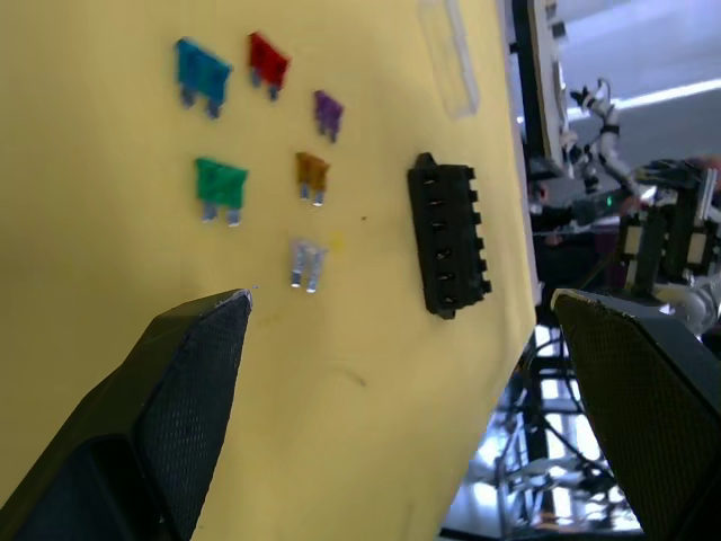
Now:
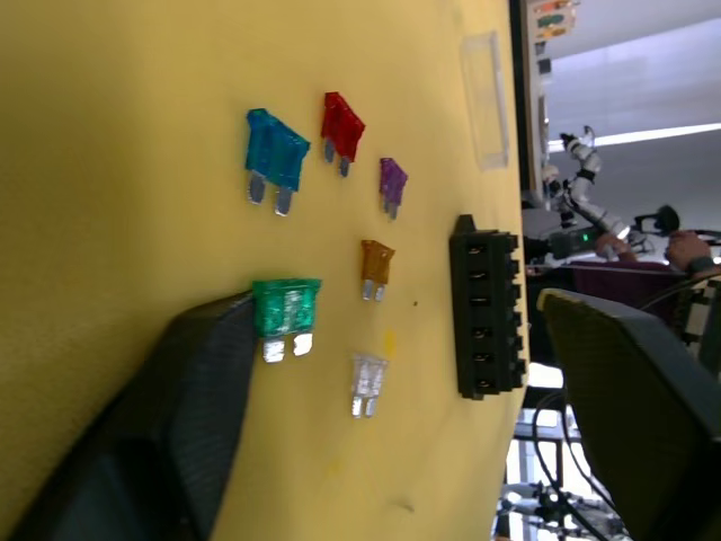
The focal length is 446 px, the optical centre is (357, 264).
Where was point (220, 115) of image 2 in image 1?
[151, 41]
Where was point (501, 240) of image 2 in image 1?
[454, 170]
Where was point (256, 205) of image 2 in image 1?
[188, 109]
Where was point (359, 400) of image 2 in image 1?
[299, 276]
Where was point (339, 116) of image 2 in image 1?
[264, 50]
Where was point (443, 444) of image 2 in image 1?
[405, 347]
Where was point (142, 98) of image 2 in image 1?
[86, 23]
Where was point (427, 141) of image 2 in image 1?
[377, 85]
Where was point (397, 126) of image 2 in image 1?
[337, 68]
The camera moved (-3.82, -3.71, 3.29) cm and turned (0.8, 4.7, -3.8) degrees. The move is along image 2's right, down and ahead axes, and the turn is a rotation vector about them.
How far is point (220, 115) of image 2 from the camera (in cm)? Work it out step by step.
In image 1: (151, 41)
Lens distortion: small
Corrected for the turn = (151, 41) rotated by (-0.8, -4.7, 3.8) degrees = (122, 25)
Shift in x = 122 − 220 = -98 px
Pixels from centre = 122 − 357 = -235 px
Depth = (focal length × move right − pixels from centre × move ahead) ÷ shift = (446 × (-3.82) − (-235) × 3.29) ÷ (-98) = (-1703.72 − (-773.15)) ÷ (-98) = -930.57 ÷ (-98) = 9.5 cm
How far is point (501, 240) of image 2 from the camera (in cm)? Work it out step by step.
In image 1: (454, 170)
Lens distortion: small
Corrected for the turn = (454, 170) rotated by (-0.8, -4.7, 3.8) degrees = (422, 183)
Shift in x = 422 − 501 = -79 px
Pixels from centre = 422 − 357 = 65 px
Depth = (focal length × move right − pixels from centre × move ahead) ÷ shift = (446 × (-3.82) − 65 × 3.29) ÷ (-79) = (-1703.72 − 213.85) ÷ (-79) = -1917.57 ÷ (-79) = 24.3 cm
